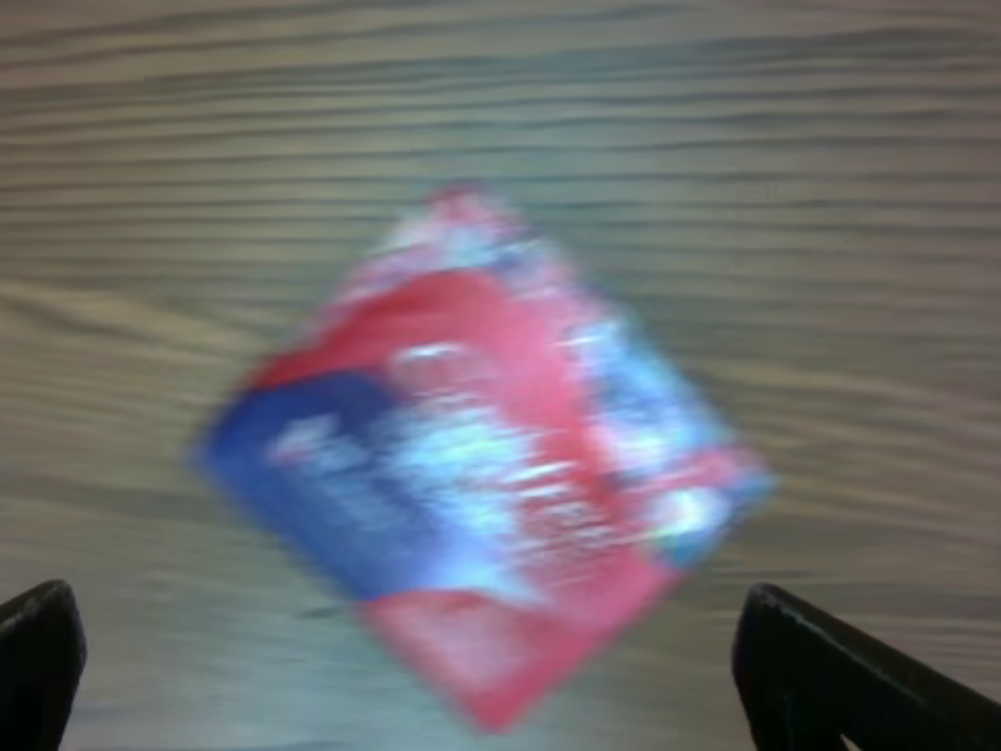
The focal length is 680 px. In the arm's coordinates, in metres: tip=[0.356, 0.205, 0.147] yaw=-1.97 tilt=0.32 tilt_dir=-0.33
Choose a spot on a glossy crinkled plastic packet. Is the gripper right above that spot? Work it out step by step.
Glossy crinkled plastic packet: pixel (403, 478)
Where the gripper would land: (414, 459)
Error right in the picture ≈ -0.003 m
Error up in the picture ≈ -0.006 m
Picture right, in the arm's axes = (cos(yaw), sin(yaw)) = (cos(-1.97), sin(-1.97)) = (-0.389, -0.921)
Picture up, in the arm's axes = (-sin(yaw), cos(yaw)) = (0.921, -0.389)
Move = error right * picture right + error up * picture up = -0.003 * (-0.389, -0.921) + (-0.006) * (0.921, -0.389) = (-0.004, 0.005) m
Goal = tip + move = (0.356, 0.205) + (-0.004, 0.005) = (0.352, 0.210) m
Length of the move = sqrt((-0.004)^2 + 0.005^2) = 0.006 m
Lined up (within 0.02 m)? 0.006 < 0.02, so yes
